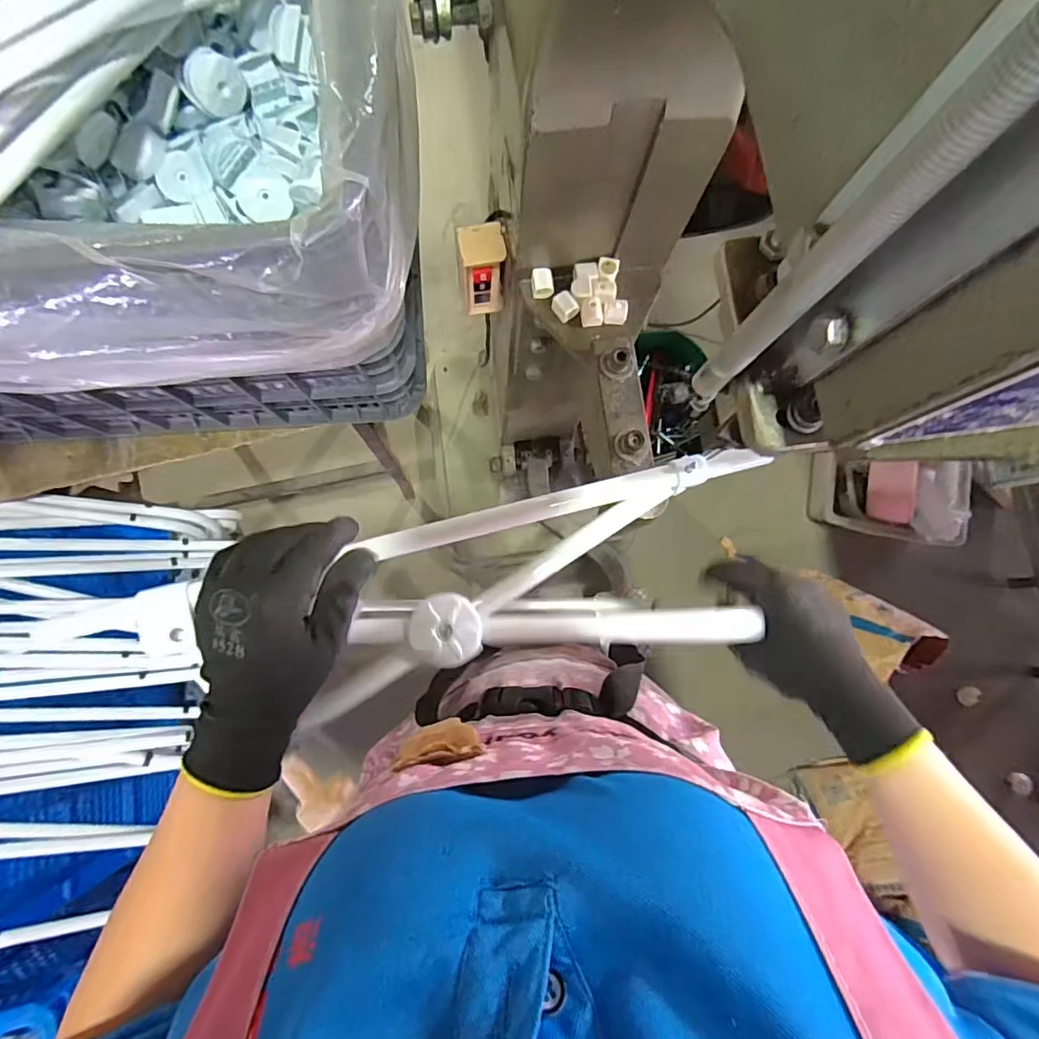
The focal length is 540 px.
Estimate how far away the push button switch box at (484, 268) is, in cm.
62.8
